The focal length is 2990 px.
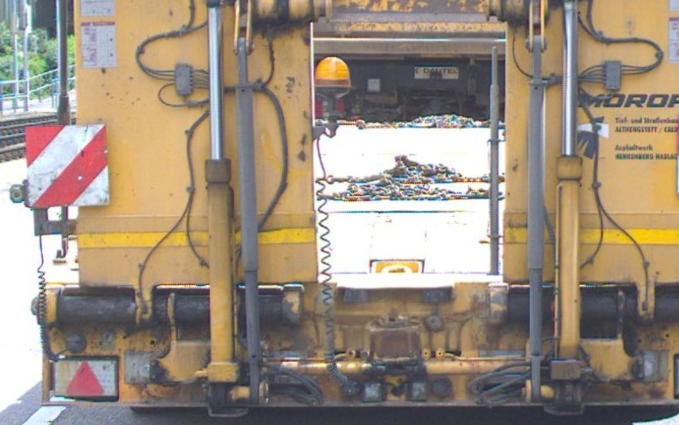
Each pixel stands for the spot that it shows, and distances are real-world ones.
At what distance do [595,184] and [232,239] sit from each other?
1.24 meters

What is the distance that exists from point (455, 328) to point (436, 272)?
0.42m

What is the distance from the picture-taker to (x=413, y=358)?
1056cm

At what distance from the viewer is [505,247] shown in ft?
36.2

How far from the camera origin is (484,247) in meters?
11.0

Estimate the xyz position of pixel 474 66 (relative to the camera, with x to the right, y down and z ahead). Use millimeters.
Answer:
(1033, -1102, 22778)

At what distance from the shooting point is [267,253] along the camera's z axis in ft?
33.4

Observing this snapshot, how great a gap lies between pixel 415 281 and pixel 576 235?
2.41ft

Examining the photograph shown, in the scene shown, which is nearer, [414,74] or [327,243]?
[327,243]

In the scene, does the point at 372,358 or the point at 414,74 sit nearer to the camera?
the point at 372,358

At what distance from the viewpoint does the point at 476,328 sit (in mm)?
10394

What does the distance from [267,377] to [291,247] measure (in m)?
0.45

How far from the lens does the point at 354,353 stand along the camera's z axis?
1042 centimetres

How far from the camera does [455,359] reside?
10594 millimetres

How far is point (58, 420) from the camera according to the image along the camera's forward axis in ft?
41.3

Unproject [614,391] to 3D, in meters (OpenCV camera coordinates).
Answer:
(0.93, 0.60, 10.11)

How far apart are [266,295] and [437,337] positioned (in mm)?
676

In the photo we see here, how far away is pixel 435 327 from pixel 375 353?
0.74ft

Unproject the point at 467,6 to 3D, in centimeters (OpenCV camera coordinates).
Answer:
(92, -145, 2126)

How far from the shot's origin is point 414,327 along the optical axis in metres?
10.4
